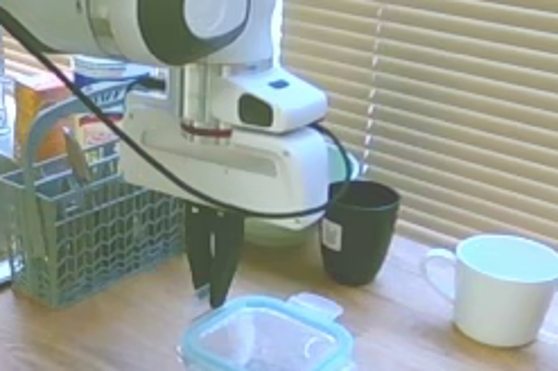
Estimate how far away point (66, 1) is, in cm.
61.4
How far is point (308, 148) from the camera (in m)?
0.672
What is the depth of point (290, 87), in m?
0.680
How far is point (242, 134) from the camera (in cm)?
68.7
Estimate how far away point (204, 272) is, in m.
0.790
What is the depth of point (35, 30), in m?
0.651
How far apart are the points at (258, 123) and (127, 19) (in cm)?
13.7
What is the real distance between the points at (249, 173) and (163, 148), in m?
0.092
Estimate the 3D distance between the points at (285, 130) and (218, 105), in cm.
5.9
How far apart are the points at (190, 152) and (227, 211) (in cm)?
5.8
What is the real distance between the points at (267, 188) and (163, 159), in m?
0.110
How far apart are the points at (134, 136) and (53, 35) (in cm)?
15.5
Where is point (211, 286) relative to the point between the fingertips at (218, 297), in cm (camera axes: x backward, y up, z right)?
1.5, 1.0, -0.7
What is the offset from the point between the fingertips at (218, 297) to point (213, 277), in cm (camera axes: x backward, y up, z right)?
2.0, 1.8, -0.5
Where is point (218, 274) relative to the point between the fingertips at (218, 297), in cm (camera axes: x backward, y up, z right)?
2.5, 2.0, -0.2
